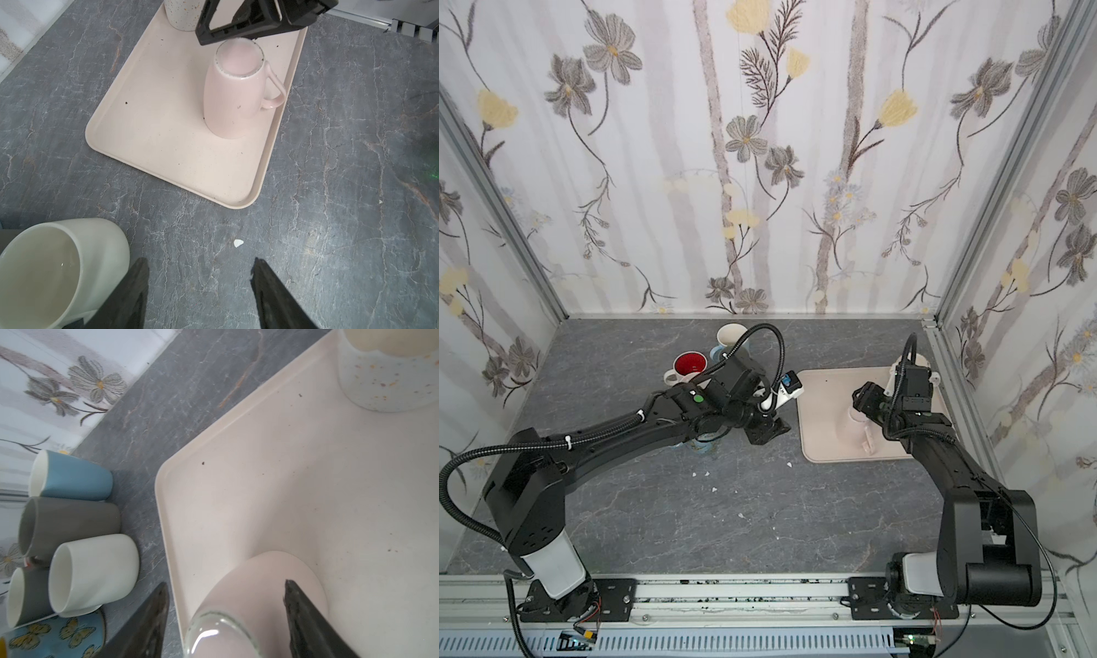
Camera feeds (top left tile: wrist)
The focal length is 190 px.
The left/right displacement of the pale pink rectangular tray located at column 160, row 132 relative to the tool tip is 6.1 cm left.
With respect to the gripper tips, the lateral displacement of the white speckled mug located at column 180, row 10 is 3.3 cm left.
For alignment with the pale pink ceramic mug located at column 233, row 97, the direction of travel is right.
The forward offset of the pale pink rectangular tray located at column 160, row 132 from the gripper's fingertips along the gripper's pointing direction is 21.4 cm.
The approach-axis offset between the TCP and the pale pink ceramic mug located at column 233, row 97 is 15.5 cm.
